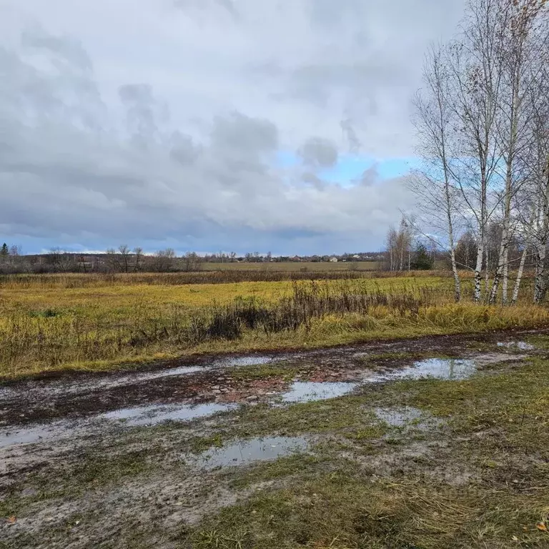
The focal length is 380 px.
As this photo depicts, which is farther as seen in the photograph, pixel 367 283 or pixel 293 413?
pixel 367 283

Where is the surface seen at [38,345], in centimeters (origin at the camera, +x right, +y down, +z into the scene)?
(-589, 178, 941)

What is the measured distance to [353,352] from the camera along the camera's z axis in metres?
9.14

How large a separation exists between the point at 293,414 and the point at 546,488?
9.44ft

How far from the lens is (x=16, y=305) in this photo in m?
21.6

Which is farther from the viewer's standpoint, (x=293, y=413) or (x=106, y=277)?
(x=106, y=277)

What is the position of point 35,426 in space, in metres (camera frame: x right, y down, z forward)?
(-3.20, 2.03, 5.03)

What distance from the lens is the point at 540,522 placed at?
108 inches

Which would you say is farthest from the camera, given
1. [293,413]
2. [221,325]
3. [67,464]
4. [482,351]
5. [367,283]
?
[367,283]

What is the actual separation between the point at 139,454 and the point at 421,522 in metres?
2.90

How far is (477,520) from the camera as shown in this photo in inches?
111

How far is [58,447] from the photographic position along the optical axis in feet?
14.3

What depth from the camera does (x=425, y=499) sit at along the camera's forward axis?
3102 millimetres

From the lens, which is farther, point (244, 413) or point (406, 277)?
point (406, 277)

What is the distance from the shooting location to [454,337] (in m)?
10.7

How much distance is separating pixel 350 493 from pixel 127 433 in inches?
115

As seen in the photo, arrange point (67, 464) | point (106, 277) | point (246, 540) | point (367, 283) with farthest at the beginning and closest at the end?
1. point (106, 277)
2. point (367, 283)
3. point (67, 464)
4. point (246, 540)

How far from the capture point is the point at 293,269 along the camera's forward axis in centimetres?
7088

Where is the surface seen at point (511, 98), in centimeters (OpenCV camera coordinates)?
(909, -676, 1443)

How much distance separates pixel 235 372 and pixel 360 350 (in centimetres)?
345

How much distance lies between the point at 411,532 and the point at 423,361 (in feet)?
19.7

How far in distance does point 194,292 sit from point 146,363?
23439mm

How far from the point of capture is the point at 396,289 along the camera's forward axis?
2520 cm
